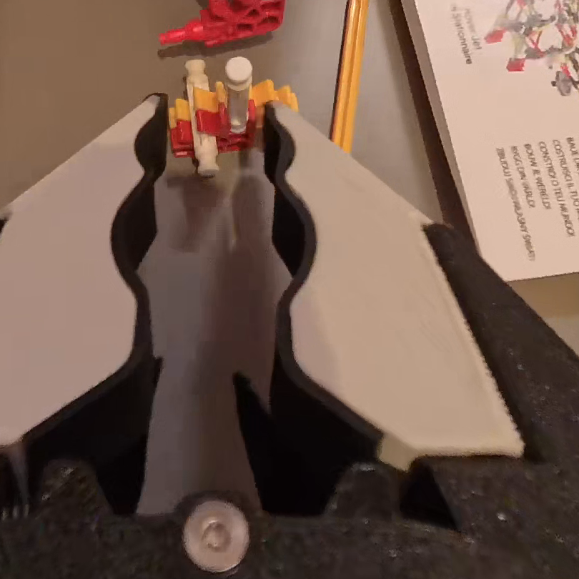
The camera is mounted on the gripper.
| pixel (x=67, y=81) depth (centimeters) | 16.2 |
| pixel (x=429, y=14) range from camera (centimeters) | 16.2 |
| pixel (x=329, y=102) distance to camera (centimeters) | 17.1 |
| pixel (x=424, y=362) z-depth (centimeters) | 7.7 |
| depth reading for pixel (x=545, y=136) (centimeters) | 16.1 |
